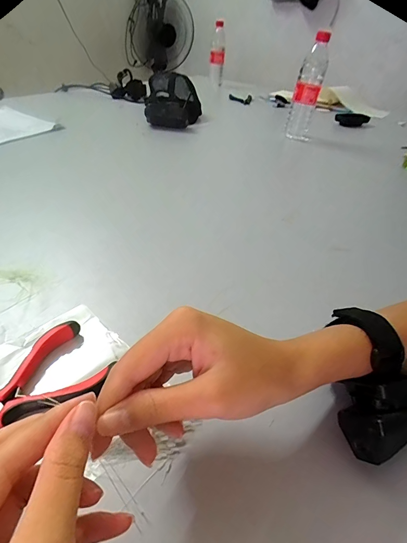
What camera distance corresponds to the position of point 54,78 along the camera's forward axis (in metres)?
1.832

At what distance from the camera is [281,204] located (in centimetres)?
121.3

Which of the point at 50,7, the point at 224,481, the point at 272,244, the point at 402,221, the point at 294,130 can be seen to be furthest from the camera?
the point at 50,7

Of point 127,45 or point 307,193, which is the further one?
point 127,45

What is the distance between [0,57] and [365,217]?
1886 millimetres

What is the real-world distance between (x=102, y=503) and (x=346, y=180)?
0.950 m

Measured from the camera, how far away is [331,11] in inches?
77.25

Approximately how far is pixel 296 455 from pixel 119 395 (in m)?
0.139

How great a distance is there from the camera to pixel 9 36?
5.408 ft

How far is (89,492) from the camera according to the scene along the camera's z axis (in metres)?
0.145

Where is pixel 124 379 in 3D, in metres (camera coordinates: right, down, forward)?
(-0.039, 0.054, 0.164)

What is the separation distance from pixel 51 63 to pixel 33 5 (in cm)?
24.7

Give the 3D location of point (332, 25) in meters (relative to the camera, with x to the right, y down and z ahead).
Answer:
(0.792, -1.502, 2.012)

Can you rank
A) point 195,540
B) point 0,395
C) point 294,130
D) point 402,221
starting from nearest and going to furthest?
1. point 195,540
2. point 0,395
3. point 294,130
4. point 402,221

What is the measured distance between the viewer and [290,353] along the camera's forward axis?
195mm

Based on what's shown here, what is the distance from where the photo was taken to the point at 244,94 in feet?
4.196

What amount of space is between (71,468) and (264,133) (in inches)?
41.18

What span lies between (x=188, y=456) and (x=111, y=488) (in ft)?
0.163

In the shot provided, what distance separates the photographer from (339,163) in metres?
0.885

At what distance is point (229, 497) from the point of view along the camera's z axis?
0.203 metres

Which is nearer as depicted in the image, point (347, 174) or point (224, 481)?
point (224, 481)

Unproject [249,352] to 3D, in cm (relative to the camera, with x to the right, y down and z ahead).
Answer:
(2.4, 4.3, 17.5)

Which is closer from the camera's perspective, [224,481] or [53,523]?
[53,523]
